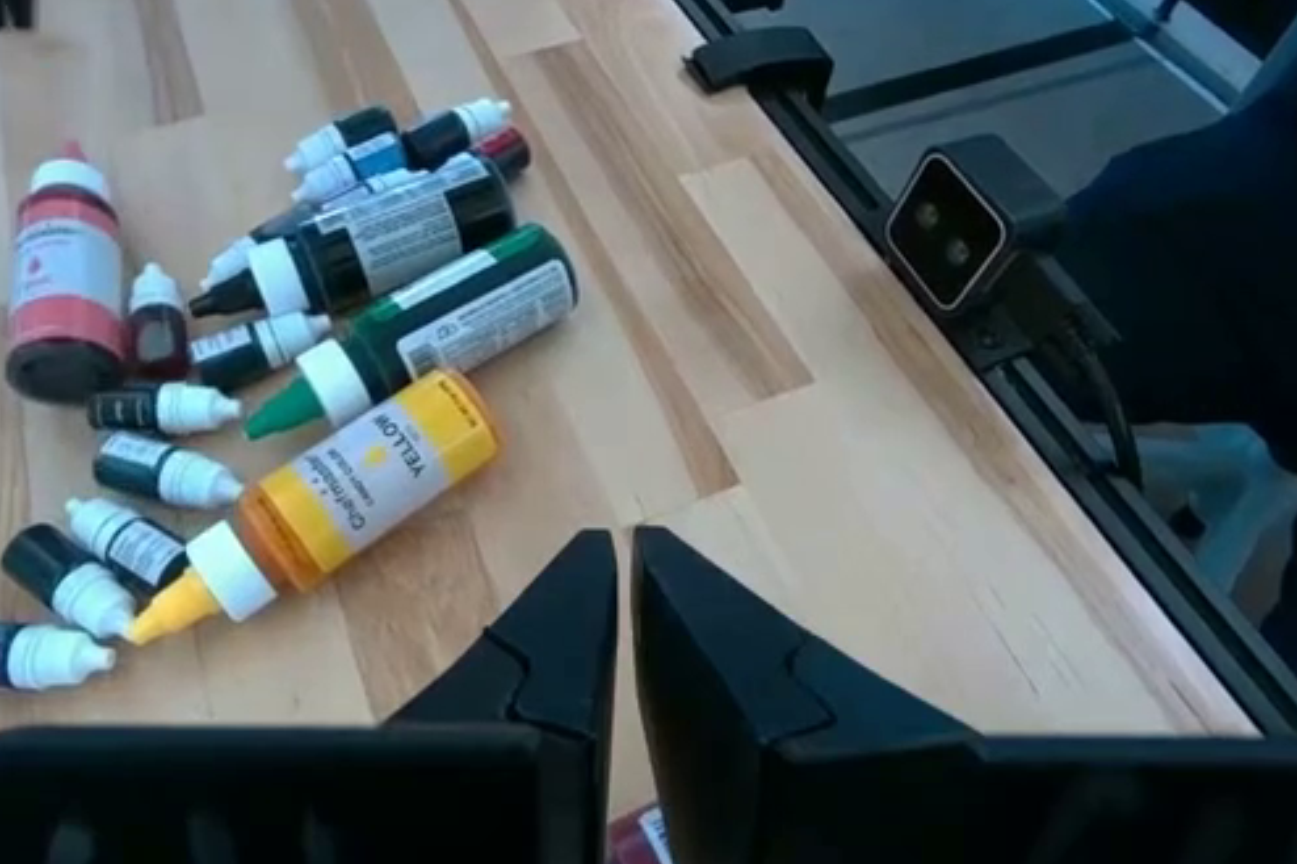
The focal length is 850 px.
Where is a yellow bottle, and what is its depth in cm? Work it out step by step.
Position in the image: (400, 455)
Endpoints: (129, 633), (484, 408)
Span in pixels = √((484 - 129)² + (633 - 408)²) = 420 px
Real span ≈ 11.9 cm
Distance from the camera = focal length · real span / span in pixels = 850 · 11.9 / 420 = 24.1 cm
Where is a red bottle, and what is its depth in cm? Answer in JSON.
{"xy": [156, 298], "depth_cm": 30.2}
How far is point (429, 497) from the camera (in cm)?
25.9
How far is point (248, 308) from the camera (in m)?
0.31
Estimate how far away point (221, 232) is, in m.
0.34
